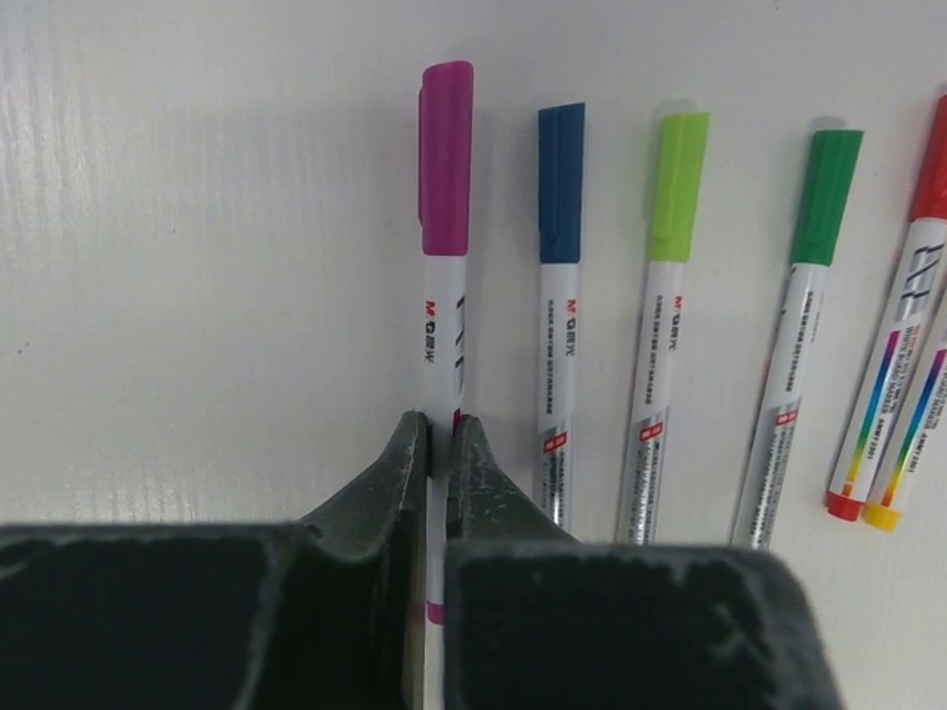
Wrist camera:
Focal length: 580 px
Between the pen at <682, 129> and the yellow cap at <879, 516>, the nearer to the camera turns out to be the pen.
The span of the purple cap at <446, 104> from edge to edge is 11 millimetres.
From one end to the other, the purple cap at <446, 104> is roughly 38 millimetres.
A straight line from the yellow cap at <879, 516> to the pen at <682, 129> would be 149 millimetres long.
